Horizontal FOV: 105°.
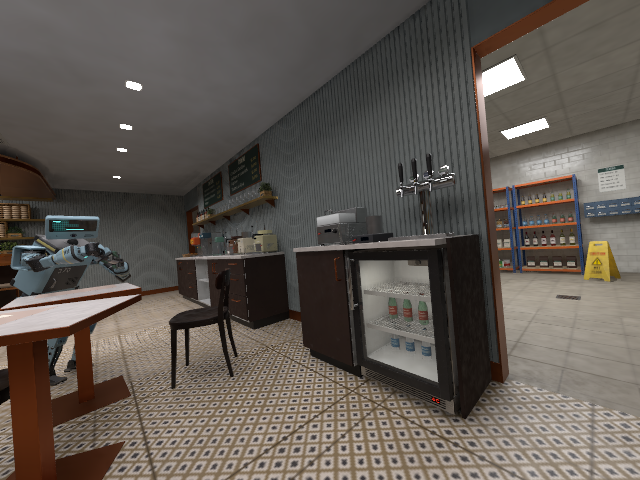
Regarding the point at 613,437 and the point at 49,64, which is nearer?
the point at 613,437

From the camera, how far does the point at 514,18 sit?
1400 millimetres

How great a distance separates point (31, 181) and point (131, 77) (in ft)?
11.525

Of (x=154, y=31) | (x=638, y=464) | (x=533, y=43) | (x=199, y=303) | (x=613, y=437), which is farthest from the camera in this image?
(x=199, y=303)

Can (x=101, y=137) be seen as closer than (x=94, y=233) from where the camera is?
No

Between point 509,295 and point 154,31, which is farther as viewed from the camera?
point 509,295

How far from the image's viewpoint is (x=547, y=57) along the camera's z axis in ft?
7.929

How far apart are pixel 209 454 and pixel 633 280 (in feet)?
19.190

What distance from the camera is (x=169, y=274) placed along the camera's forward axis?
21.500 ft

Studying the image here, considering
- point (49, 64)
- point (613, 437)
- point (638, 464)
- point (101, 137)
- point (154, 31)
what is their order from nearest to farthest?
point (638, 464), point (613, 437), point (154, 31), point (49, 64), point (101, 137)

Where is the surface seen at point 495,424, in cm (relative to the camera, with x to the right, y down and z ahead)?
(86.0, 90.4, 121.1)

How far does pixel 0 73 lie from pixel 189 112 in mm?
1401

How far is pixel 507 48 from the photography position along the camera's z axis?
2.250m

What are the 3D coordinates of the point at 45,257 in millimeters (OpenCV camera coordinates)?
(-1864, 119, 1678)

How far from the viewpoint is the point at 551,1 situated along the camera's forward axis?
4.172ft

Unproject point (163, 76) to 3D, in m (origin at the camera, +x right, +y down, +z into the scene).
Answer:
(-1.420, -1.484, 2.243)

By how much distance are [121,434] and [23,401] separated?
22.29 inches

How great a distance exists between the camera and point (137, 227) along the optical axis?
6.166 m

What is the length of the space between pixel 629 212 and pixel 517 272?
1.854 meters

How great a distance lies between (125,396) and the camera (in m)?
1.717

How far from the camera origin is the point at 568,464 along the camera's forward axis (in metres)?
0.981

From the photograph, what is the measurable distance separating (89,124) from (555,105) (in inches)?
237.26

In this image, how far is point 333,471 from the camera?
1035 mm
